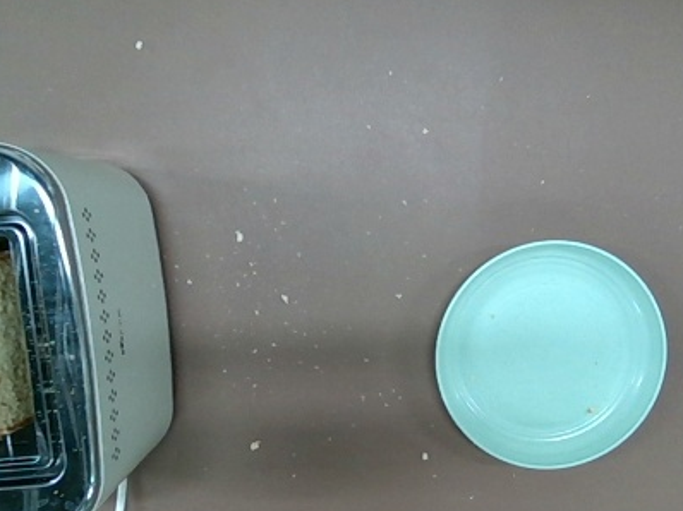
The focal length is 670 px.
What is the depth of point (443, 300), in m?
0.579
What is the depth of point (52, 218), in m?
0.385
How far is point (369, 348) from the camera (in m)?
0.582
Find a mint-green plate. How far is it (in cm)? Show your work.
Location: (553, 333)
Endpoints: (436, 354), (666, 354)
Size in the image = 666 - 436 = 230 px
Actual size ≈ 19.9 cm
Distance = focal length × actual size / size in the image = 670 × 19.9 / 230 = 58.0 cm
